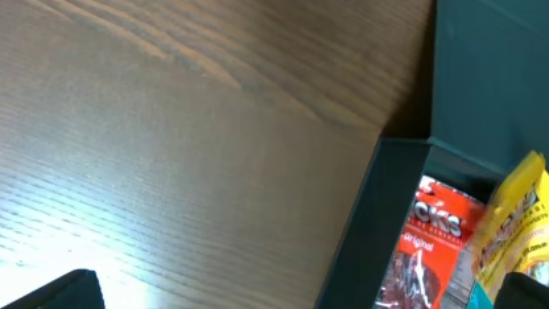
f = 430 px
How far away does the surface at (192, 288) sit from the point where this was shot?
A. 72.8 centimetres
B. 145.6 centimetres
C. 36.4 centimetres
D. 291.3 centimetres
C
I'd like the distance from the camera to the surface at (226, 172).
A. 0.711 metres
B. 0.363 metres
B
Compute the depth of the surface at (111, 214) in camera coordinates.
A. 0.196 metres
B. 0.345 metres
B
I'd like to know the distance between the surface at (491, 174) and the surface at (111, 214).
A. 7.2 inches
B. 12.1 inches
B
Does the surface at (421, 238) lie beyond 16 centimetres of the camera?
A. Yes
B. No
A
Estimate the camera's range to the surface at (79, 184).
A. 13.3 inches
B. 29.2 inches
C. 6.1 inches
A
